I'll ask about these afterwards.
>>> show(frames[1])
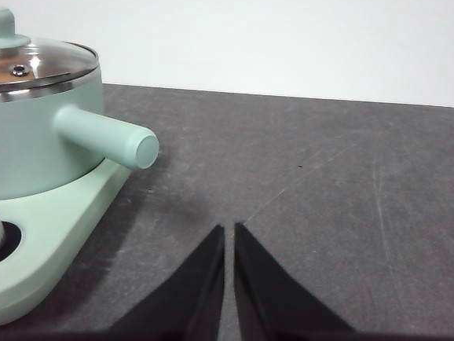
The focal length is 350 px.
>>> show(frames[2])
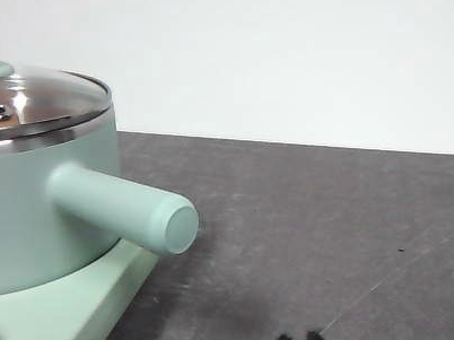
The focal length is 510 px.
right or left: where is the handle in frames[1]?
left
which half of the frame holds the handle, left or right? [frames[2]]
left
